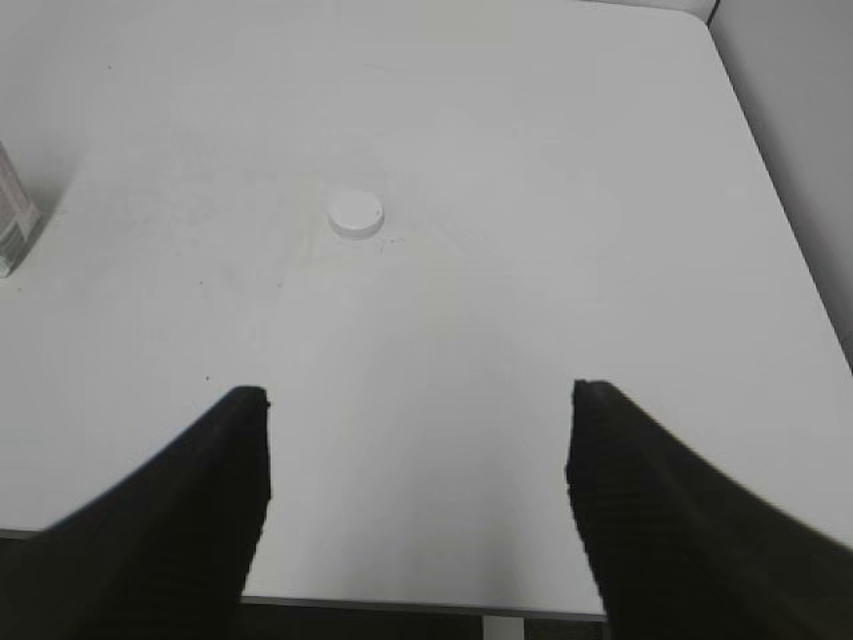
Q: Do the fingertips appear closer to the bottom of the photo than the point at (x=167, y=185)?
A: Yes.
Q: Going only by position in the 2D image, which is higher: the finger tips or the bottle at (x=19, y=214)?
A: The bottle at (x=19, y=214).
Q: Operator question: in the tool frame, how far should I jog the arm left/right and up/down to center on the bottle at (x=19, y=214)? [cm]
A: 25.2 centimeters to the left and 5.4 centimeters down.
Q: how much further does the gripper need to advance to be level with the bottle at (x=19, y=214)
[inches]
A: About 12.3 inches.
